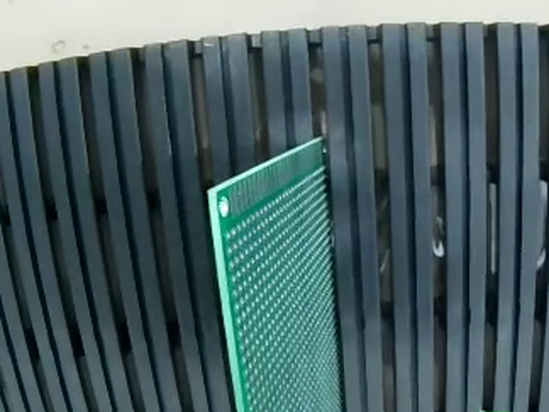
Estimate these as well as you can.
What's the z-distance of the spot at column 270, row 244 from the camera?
The camera is 122 millimetres from the spot at column 270, row 244.
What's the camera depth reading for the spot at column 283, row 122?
The camera is 163 millimetres from the spot at column 283, row 122.
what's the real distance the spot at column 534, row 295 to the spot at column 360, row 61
Roughly 84 millimetres in a straight line.
